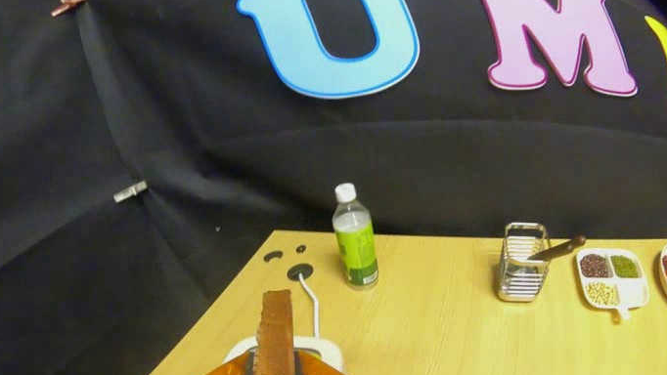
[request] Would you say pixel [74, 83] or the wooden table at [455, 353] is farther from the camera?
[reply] pixel [74, 83]
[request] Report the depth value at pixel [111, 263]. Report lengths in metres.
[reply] 0.640 m
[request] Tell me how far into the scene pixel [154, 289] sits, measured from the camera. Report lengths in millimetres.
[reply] 734 mm
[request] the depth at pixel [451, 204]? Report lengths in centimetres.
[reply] 62.4 cm
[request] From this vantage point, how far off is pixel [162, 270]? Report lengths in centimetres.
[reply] 77.3 cm
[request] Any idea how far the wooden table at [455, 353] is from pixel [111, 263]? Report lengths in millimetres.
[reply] 784 mm
